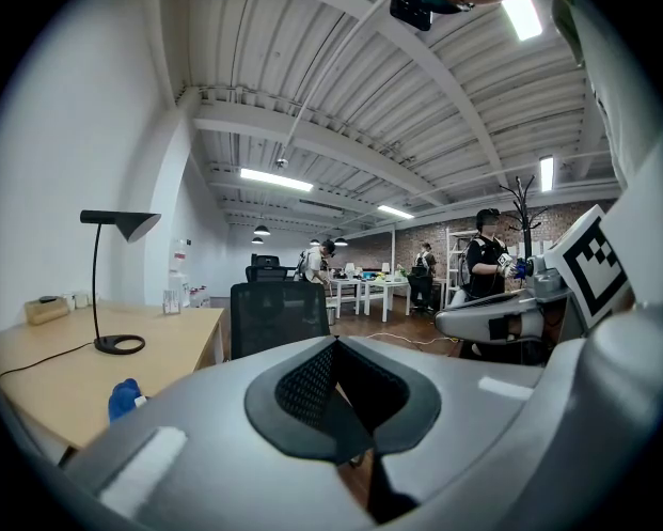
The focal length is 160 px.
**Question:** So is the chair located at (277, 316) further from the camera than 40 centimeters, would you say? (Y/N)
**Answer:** Y

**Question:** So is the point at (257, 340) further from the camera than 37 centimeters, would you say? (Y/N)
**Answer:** Y

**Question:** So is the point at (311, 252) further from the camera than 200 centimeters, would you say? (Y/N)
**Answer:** Y

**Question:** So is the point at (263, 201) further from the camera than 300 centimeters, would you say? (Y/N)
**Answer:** Y

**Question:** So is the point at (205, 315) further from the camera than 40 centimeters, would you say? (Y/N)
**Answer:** Y

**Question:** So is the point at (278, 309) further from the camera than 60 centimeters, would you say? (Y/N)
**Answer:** Y

